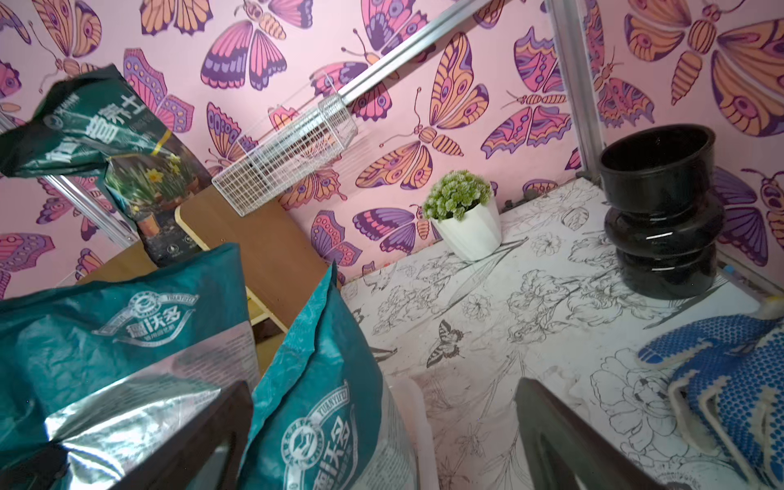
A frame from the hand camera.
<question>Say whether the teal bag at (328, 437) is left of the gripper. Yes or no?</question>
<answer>Yes.</answer>
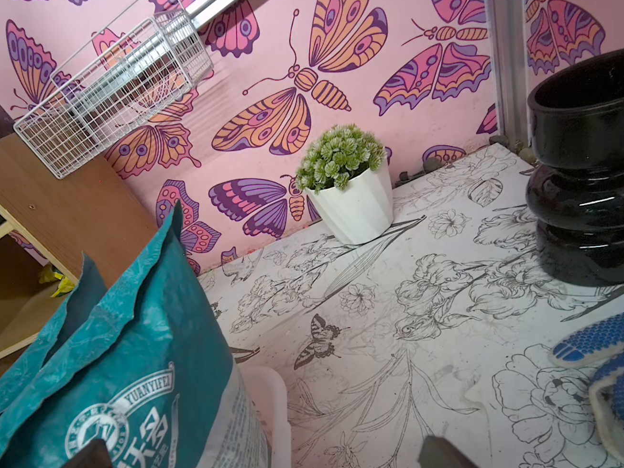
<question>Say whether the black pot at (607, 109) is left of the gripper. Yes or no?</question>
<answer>No.</answer>
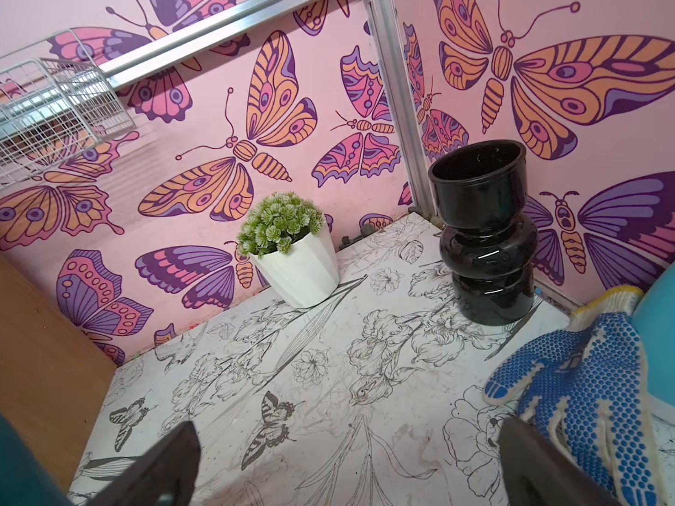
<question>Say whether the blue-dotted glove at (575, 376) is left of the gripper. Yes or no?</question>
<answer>No.</answer>
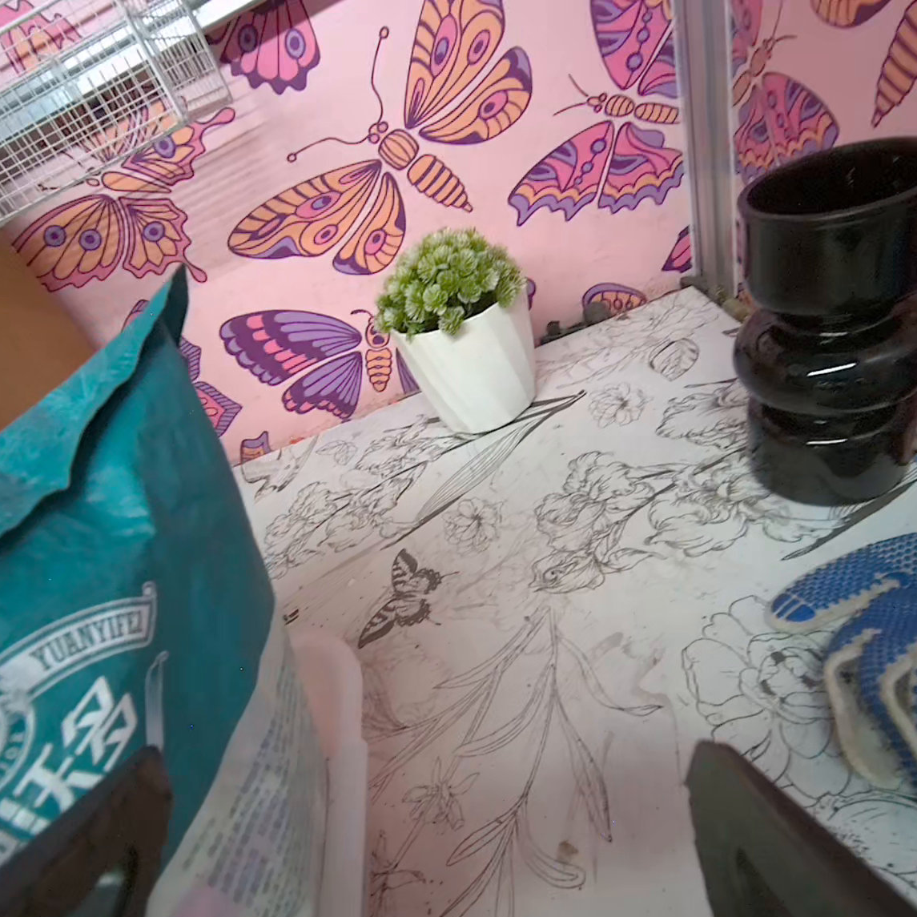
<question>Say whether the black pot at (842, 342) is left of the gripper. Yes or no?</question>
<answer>No.</answer>
